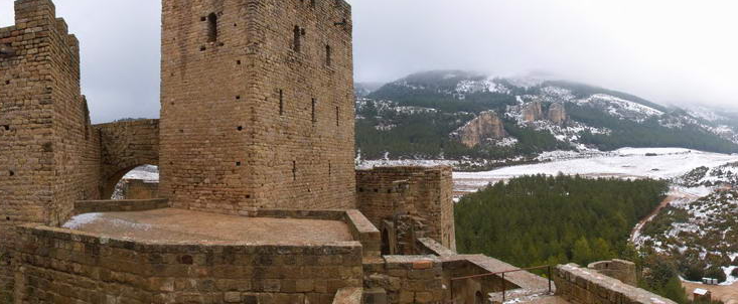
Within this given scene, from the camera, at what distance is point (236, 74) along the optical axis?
43.2 ft

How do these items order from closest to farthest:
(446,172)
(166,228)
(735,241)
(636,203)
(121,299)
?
(121,299), (166,228), (446,172), (735,241), (636,203)

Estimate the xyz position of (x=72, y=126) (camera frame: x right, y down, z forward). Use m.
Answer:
(-7.57, -0.67, 13.27)

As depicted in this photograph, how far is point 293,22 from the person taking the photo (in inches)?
588

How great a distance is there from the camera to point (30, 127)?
11416mm

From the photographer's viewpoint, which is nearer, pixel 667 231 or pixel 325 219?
pixel 325 219

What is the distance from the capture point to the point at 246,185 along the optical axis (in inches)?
511

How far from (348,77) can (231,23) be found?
6.10 m

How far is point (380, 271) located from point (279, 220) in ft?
13.3

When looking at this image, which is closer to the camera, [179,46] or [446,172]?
[179,46]

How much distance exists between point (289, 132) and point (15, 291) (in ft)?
23.7

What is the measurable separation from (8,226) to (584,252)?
33.8 meters

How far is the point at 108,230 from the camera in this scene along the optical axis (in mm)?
10772

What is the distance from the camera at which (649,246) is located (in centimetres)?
5189

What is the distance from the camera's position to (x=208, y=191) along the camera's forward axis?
13.6m

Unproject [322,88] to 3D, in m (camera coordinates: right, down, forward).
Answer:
(-1.50, -2.10, 16.65)

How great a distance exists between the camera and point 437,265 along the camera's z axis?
979 cm

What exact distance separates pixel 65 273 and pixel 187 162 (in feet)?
19.0

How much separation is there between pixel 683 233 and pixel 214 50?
59.8 m

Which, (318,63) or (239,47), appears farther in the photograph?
(318,63)

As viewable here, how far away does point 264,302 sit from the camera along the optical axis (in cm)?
746

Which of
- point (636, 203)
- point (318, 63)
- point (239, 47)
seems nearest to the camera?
point (239, 47)

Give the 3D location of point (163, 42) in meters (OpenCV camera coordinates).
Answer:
(-5.87, -3.14, 14.69)
